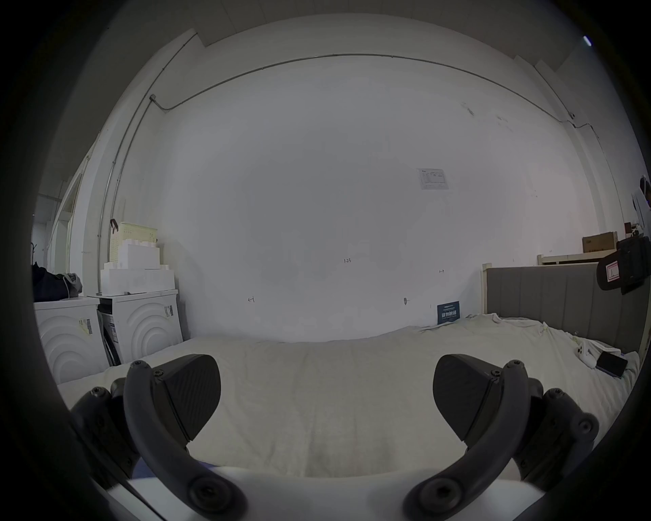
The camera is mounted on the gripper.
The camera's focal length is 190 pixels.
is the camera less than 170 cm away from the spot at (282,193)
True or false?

true

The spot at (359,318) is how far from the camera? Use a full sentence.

Judging by eye, the spot at (359,318) is 112.8 cm from the camera.

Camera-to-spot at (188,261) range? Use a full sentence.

Looking through the camera, the spot at (188,261) is about 126.1 cm away.

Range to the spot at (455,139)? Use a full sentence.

The picture puts the spot at (455,139) at a depth of 113.0 cm.

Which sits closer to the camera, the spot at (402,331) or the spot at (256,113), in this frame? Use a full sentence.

Of the spot at (402,331) and the spot at (256,113), nearest the camera position is the spot at (402,331).

